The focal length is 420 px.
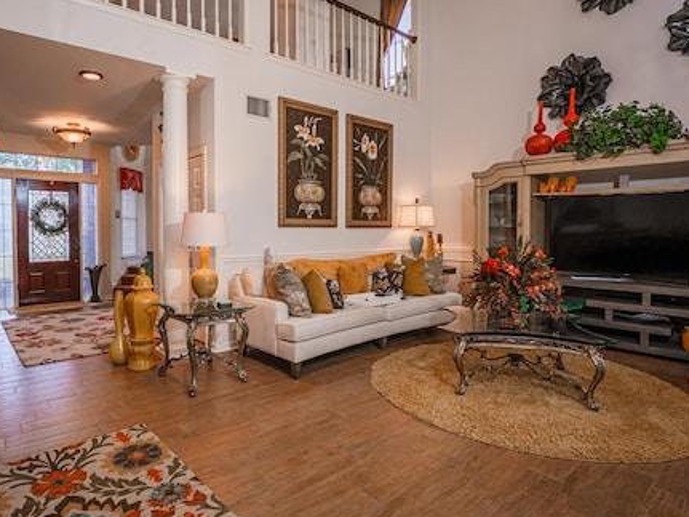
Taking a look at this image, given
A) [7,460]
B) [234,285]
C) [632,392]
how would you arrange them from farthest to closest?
1. [234,285]
2. [632,392]
3. [7,460]

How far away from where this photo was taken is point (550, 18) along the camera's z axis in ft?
16.2

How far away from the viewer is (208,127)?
3.78 meters

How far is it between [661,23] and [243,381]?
5111 mm

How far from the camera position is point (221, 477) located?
199cm

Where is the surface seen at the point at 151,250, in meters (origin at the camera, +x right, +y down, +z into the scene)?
(-3.70, -0.16, 7.57)

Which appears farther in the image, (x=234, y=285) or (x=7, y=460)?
(x=234, y=285)

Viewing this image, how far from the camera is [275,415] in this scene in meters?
2.64

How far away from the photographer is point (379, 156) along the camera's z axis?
5307 millimetres

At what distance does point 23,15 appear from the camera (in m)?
2.66

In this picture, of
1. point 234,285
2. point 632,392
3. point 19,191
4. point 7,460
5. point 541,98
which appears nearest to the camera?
point 7,460

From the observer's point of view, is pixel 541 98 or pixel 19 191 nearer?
pixel 541 98

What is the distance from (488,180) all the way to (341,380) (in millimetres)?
3067

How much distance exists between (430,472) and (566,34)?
16.2 feet

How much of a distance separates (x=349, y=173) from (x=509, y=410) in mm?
3038

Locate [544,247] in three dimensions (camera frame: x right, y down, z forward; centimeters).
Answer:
(217, -14, 489)

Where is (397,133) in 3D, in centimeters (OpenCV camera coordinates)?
(67, -167, 557)

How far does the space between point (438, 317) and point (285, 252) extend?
175 cm

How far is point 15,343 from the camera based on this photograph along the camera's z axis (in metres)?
4.01

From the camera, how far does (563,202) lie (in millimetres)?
4595

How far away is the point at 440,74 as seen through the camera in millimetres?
5914

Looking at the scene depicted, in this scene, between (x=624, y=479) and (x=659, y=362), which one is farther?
(x=659, y=362)

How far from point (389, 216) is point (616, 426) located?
11.1 feet
